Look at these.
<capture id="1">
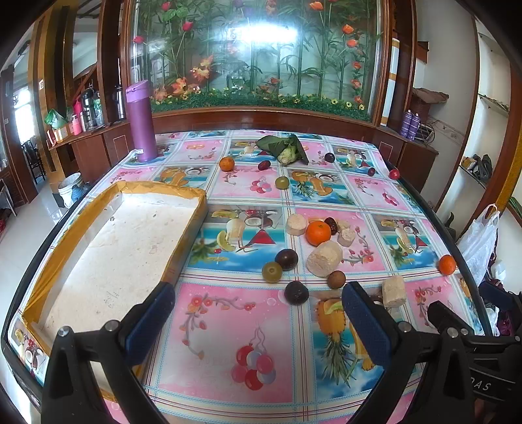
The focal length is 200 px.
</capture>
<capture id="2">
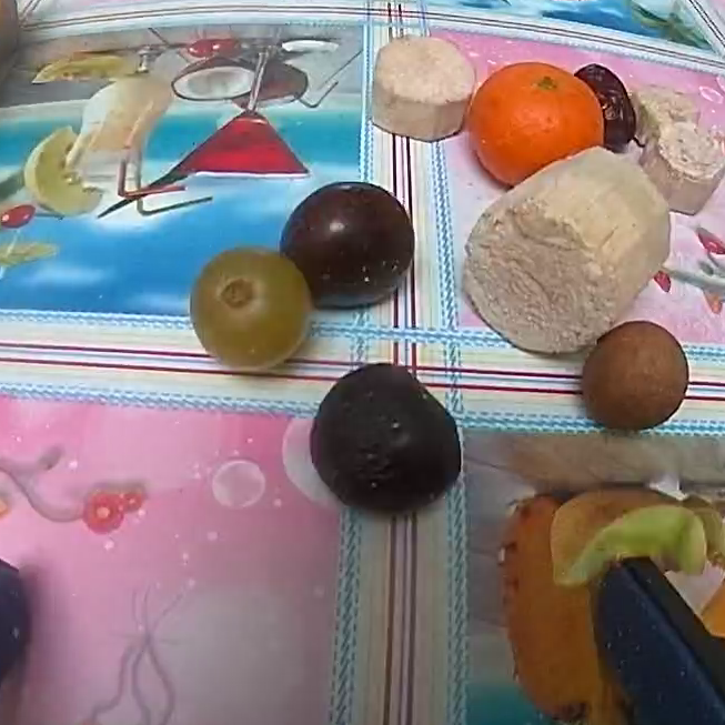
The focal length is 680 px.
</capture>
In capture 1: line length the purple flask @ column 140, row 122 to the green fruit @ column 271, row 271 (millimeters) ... 476
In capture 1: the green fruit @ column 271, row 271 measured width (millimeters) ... 22
